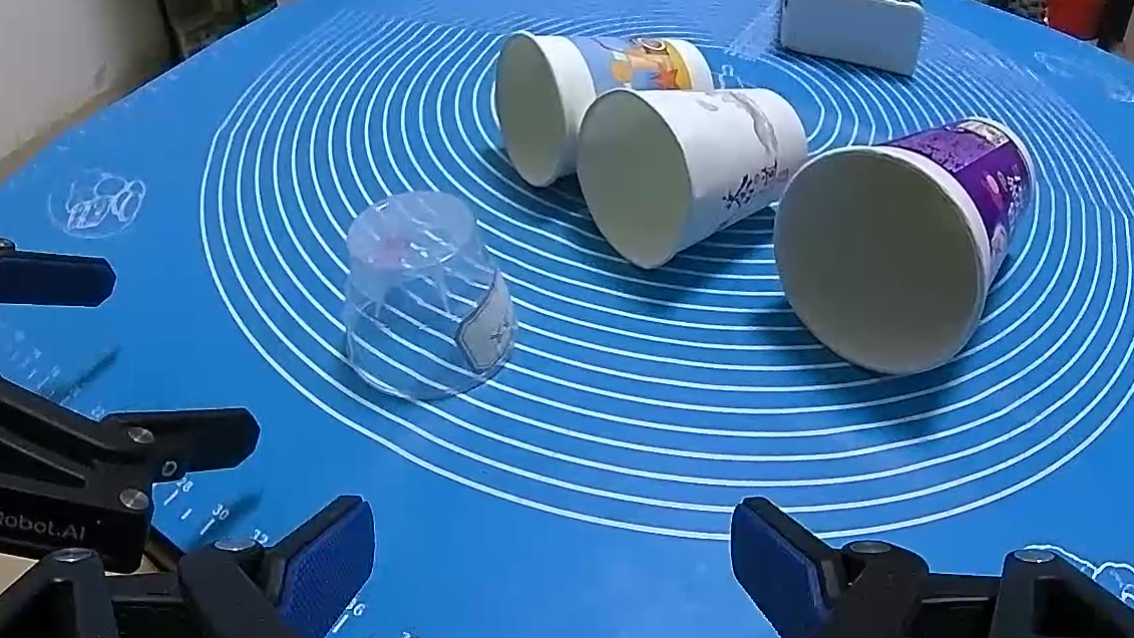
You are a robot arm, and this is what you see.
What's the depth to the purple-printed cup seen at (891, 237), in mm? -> 228 mm.
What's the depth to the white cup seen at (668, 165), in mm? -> 264 mm.
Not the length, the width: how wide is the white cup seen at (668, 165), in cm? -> 5.8 cm.
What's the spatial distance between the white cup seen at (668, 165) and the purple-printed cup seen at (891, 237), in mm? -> 84 mm.
